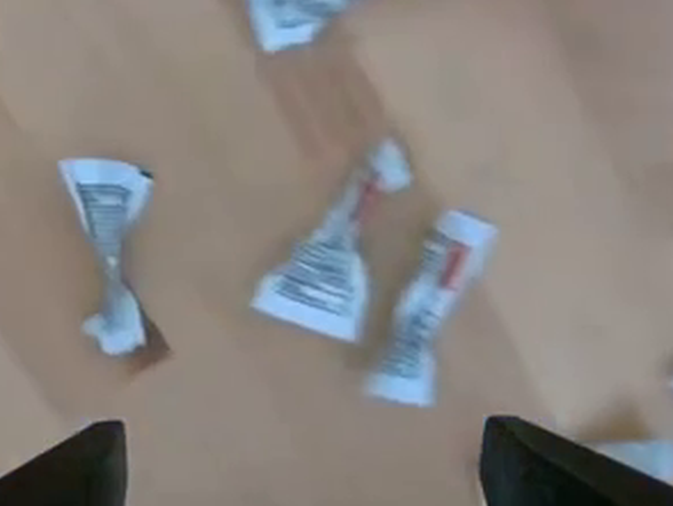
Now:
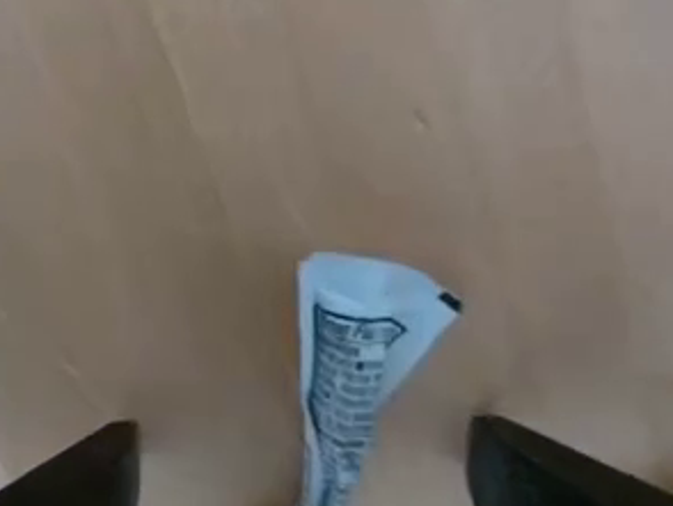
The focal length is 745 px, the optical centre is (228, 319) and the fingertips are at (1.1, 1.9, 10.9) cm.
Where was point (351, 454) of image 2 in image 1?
[110, 248]
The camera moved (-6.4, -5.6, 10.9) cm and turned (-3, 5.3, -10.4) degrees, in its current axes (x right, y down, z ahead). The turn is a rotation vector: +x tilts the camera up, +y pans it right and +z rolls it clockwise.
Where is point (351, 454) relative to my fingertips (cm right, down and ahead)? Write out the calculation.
Match in image 1: (110, 248)
Lens distortion: small
Corrected for the turn = (110, 248) rotated by (3, -5.3, 10.4) degrees = (56, 180)
Parallax in x = 56 - 351 = -295 px
Pixels from centre = 56 - 228 = -172 px
Depth = (focal length · move right - pixels from centre · move ahead) / parallax = (745 · (-6.4) - (-172) · 10.9) / (-295) = (-4768 - (-1874.8)) / (-295) = -2893.2 / (-295) = 9.8 cm
Right of the camera = (x - centre x) · depth / focal length = (351 - 228) · 9.8 / 745 = 1.6 cm
Down from the camera = (y - centre y) · depth / focal length = (454 - 319) · 9.8 / 745 = 1.8 cm
Offset = (right, down, depth) - fingertips = (1.6, 1.8, 9.8) - (1.1, 1.9, 10.9) = (0.5, -0.1, -1.1) cm
Between the fingers? yes
